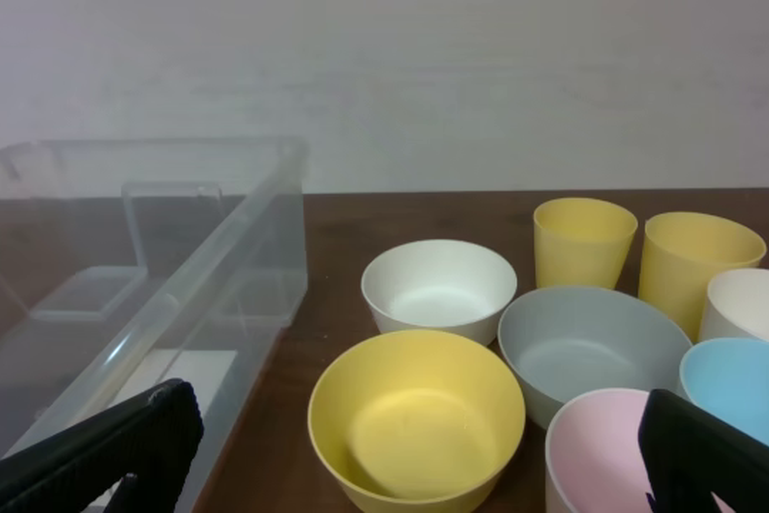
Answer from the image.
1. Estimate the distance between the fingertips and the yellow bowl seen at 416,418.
21 cm.
